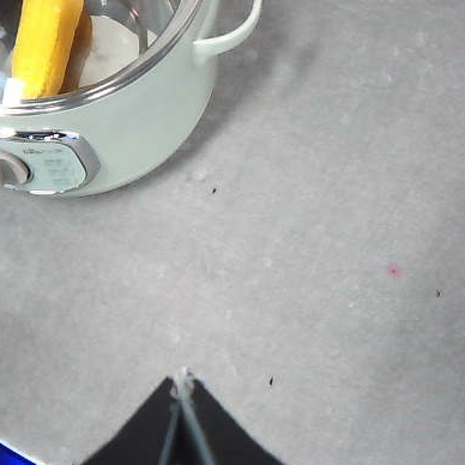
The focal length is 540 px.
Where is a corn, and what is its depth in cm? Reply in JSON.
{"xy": [47, 41], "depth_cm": 39.8}
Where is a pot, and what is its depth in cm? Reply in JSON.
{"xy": [140, 119], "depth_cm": 37.2}
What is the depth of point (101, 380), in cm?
42.0
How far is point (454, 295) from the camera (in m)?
0.427
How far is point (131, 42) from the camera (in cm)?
46.3
